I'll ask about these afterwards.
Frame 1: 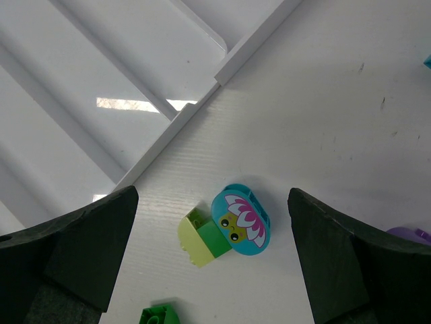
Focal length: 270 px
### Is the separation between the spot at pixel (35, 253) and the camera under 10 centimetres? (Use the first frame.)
Yes

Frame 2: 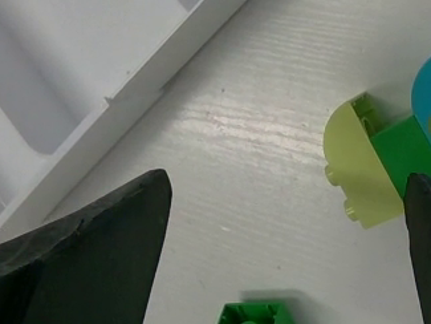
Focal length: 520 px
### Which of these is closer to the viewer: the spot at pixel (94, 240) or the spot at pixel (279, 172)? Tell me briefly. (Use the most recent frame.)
The spot at pixel (94, 240) is nearer.

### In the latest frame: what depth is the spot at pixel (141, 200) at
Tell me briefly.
Roughly 13.2 centimetres from the viewpoint.

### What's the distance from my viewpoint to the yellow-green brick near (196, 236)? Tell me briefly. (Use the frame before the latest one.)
About 24.2 centimetres from the camera.

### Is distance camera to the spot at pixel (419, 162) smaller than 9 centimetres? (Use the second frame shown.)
No

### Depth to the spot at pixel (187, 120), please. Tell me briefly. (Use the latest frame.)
Its depth is about 26.0 centimetres.

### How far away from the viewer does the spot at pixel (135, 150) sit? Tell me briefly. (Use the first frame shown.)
Maybe 27.3 centimetres.

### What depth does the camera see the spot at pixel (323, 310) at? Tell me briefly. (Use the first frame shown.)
The depth is 9.8 centimetres.

